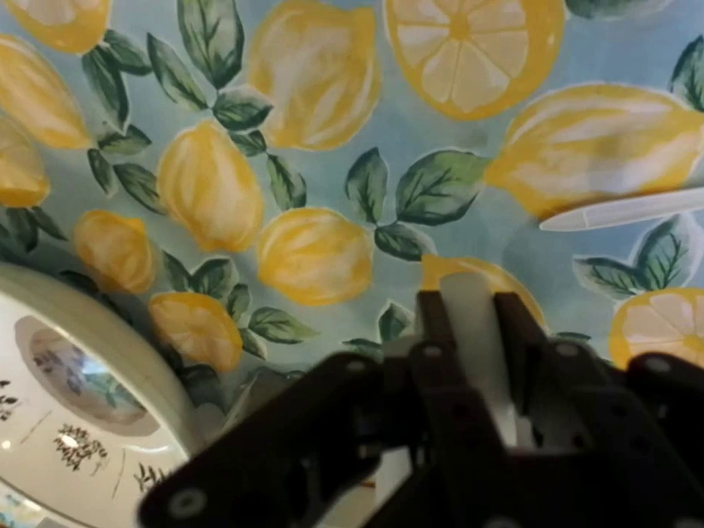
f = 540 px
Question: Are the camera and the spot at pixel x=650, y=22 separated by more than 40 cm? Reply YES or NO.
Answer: NO

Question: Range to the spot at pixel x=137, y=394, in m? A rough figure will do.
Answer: The z-distance from the camera to the spot at pixel x=137, y=394 is 0.35 m.

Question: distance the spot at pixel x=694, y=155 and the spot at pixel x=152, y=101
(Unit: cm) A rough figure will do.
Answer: The segment joining the spot at pixel x=694, y=155 and the spot at pixel x=152, y=101 has a length of 28 cm.

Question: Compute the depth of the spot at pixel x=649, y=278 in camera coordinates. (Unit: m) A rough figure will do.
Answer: In this image, the depth of the spot at pixel x=649, y=278 is roughly 0.26 m.

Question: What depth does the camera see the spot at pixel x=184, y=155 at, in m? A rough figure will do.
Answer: The depth of the spot at pixel x=184, y=155 is 0.32 m.

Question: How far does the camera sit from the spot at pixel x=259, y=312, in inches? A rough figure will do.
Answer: Seen from the camera, the spot at pixel x=259, y=312 lies at a depth of 15 in.

